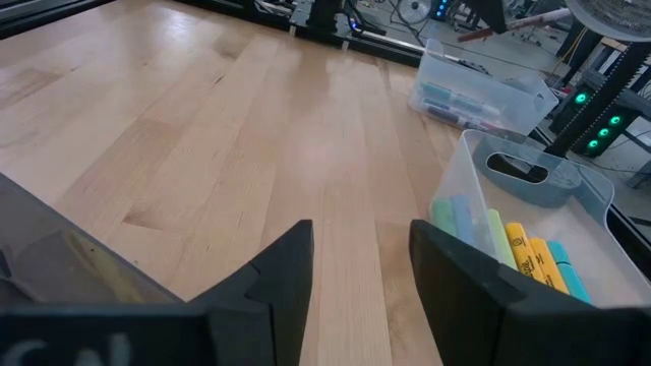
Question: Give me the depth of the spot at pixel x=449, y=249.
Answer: Roughly 7.9 cm from the viewpoint.

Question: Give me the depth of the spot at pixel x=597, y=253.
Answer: Roughly 35.6 cm from the viewpoint.

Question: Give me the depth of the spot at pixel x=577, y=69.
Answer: Roughly 296.6 cm from the viewpoint.

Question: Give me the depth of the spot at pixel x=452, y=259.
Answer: Roughly 7.4 cm from the viewpoint.

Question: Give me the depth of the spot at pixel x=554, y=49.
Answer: Roughly 333.0 cm from the viewpoint.

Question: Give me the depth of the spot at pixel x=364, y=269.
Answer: Roughly 25.4 cm from the viewpoint.

